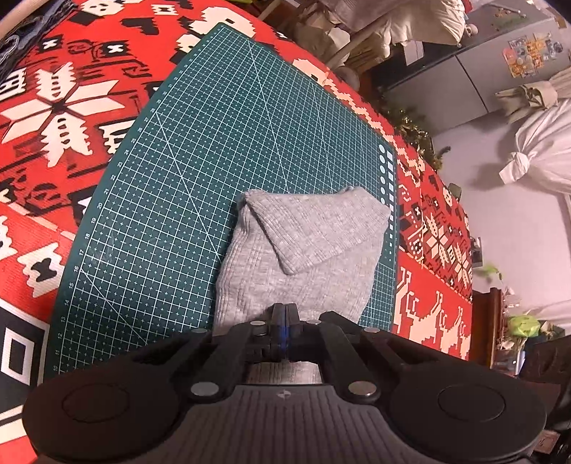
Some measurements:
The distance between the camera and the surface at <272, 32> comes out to twenty-eight centimetres.
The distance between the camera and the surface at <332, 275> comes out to eighteen centimetres.
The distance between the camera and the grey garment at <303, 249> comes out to seventeen centimetres.
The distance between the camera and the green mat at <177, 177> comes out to seventeen centimetres.
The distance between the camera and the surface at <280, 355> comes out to ten centimetres.
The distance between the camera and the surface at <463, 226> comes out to fifty-one centimetres.
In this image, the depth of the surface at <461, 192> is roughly one hundred forty-one centimetres.
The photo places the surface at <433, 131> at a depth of one hundred sixty-three centimetres.
